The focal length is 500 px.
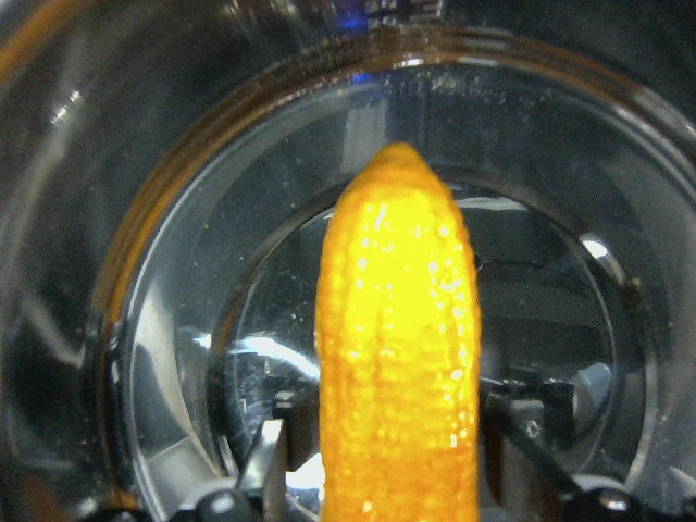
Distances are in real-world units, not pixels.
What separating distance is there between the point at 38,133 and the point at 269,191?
0.077 meters

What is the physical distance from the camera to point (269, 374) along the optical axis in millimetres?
193

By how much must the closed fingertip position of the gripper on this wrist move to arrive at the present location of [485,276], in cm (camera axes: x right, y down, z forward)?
(3.7, -5.3, 2.4)

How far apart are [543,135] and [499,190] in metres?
0.024

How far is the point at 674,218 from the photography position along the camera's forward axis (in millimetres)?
170

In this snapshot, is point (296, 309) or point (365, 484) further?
point (296, 309)

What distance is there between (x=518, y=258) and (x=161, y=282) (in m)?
0.134

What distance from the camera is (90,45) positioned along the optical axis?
5.31 inches

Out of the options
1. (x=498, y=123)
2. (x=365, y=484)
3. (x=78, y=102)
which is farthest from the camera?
(x=498, y=123)

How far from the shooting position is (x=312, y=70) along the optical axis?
0.174m

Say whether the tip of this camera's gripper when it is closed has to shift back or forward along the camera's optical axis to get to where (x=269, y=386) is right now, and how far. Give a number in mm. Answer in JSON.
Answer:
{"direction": "forward", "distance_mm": 34}

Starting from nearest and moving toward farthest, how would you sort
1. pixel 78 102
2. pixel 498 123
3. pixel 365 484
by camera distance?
pixel 365 484 < pixel 78 102 < pixel 498 123

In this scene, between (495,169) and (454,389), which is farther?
(495,169)

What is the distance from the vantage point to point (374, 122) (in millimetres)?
185

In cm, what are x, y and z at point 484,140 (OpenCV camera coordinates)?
(4.7, -4.2, 18.1)

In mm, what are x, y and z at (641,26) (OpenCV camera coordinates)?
(80, -65, 140)

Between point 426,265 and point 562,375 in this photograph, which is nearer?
point 426,265

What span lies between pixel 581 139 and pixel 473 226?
0.047 metres

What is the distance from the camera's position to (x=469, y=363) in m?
0.129

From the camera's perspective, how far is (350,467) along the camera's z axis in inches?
4.78

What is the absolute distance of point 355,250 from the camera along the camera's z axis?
0.127 metres

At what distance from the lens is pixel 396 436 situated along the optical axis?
12.2cm

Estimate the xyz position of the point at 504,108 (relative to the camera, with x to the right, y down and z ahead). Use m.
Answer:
(0.053, -0.053, 0.177)

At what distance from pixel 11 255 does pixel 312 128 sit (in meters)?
0.105

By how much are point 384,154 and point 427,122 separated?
0.044 m

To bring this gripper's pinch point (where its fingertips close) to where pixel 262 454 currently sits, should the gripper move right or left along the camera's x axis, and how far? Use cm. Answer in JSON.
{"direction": "left", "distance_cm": 3.4}

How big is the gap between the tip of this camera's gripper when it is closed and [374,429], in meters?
0.042
